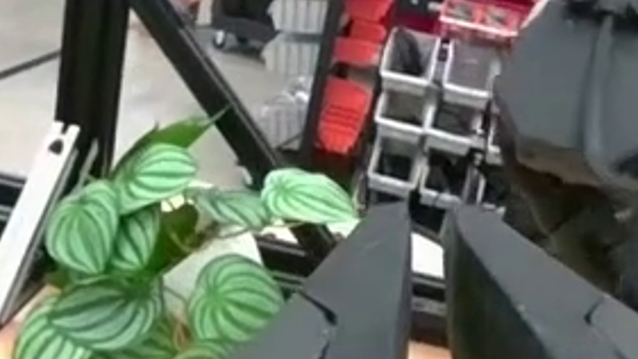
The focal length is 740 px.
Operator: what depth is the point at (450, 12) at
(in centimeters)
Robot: That's 212.1 centimeters.
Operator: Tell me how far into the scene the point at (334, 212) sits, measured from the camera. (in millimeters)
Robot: The depth is 445 millimeters.
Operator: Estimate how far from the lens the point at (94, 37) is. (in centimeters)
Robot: About 50.7 centimeters from the camera.
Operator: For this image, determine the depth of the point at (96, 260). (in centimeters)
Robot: The point at (96, 260) sits about 45.0 centimeters away.
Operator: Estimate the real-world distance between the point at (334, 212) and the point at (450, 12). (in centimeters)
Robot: roughly 179.6 centimeters
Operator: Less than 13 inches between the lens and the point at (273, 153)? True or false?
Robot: false
